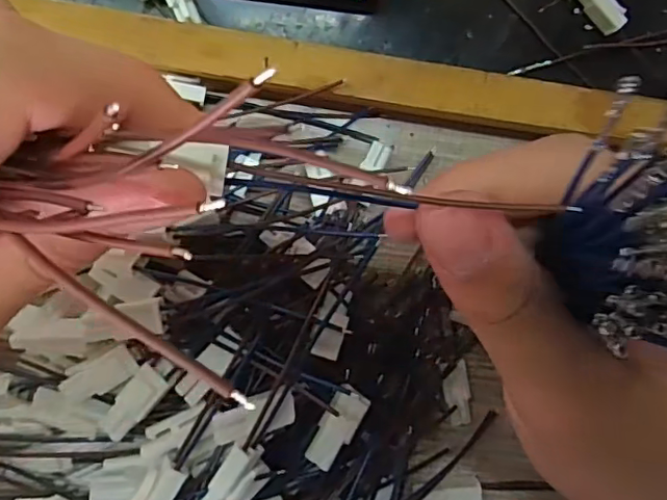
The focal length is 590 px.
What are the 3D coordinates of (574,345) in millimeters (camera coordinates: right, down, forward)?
(56, 21, 140)

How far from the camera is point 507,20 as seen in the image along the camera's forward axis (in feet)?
0.797

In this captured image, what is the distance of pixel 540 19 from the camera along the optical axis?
0.800 ft

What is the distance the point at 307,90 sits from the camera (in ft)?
0.692

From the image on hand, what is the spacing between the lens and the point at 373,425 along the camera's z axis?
0.214 m

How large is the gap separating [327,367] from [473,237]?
9.0cm

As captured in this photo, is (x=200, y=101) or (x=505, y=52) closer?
(x=200, y=101)

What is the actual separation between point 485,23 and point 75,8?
0.164 m

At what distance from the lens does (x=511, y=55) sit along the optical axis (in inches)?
9.60

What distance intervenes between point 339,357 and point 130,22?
140 millimetres

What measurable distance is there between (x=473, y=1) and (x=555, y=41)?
3.9 centimetres

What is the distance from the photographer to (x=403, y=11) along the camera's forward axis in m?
0.237

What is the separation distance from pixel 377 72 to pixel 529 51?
0.075 meters

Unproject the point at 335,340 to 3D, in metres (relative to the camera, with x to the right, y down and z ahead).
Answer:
(0.001, 0.029, 0.204)

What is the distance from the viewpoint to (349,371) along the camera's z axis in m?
0.207

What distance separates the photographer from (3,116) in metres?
0.084

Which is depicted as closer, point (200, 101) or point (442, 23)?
point (200, 101)

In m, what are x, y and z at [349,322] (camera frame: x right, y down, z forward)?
(0.005, 0.023, 0.205)

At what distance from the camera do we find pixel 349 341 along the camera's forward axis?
205mm

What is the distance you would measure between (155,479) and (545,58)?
215 millimetres
